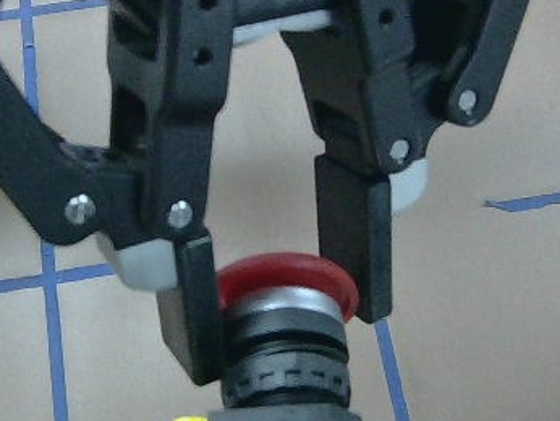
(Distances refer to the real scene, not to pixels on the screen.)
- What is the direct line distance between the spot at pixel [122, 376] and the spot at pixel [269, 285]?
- Approx. 401 millimeters.
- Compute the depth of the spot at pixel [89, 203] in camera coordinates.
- Approx. 138 millimeters.
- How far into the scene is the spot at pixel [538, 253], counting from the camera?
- Approx. 579 millimeters.
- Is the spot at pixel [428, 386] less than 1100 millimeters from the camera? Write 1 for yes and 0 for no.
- 1
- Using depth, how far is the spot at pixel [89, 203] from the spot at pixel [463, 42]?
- Approx. 88 millimeters.
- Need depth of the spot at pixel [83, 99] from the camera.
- Approx. 612 millimeters.
